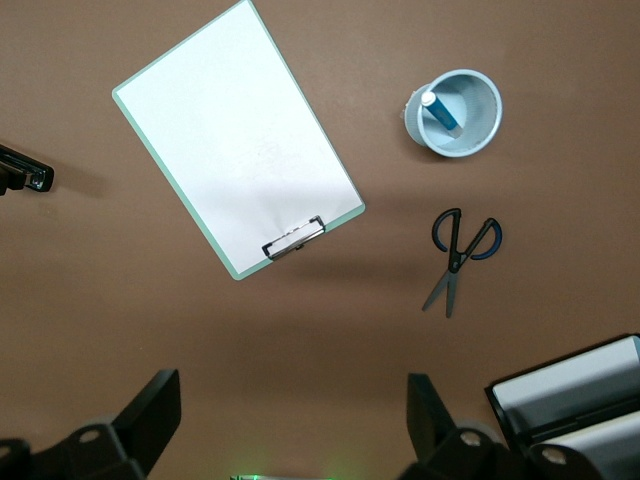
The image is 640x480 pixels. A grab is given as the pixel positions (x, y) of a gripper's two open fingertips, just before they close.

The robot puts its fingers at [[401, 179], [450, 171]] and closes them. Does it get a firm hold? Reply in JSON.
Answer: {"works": false, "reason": "misses"}

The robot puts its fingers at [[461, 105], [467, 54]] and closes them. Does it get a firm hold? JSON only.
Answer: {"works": true}

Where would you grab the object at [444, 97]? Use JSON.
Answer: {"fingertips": [[404, 106], [438, 111]]}

